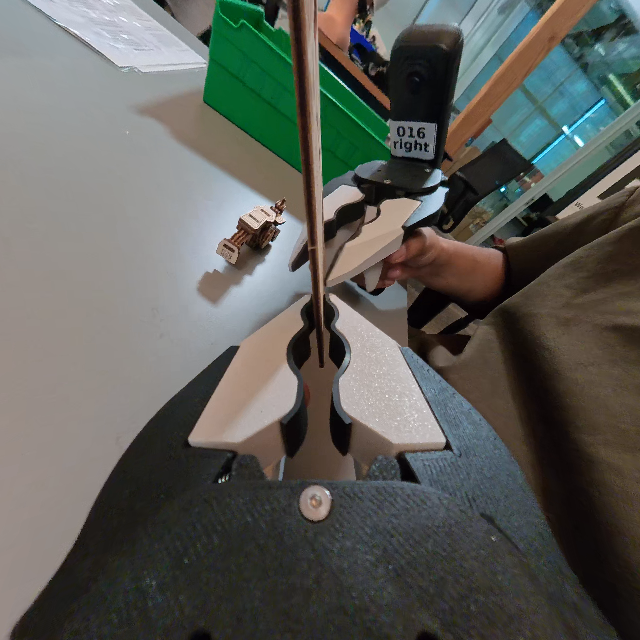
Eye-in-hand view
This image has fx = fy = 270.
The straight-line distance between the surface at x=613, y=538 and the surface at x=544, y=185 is 404 centimetres.
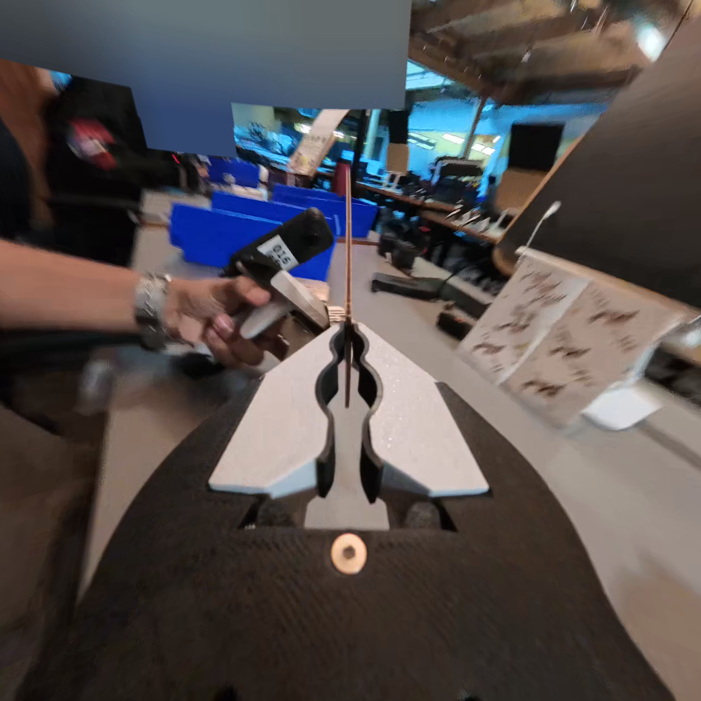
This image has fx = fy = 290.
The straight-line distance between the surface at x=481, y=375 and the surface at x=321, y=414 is 40 centimetres.
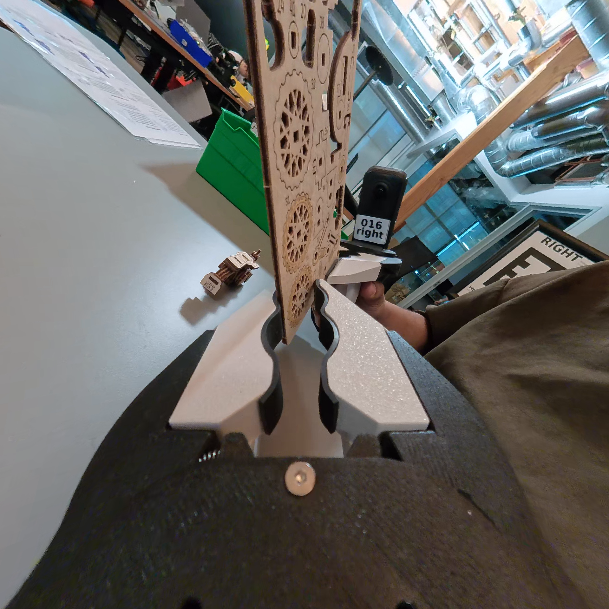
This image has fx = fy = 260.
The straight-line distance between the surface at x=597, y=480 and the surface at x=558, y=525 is 4 centimetres.
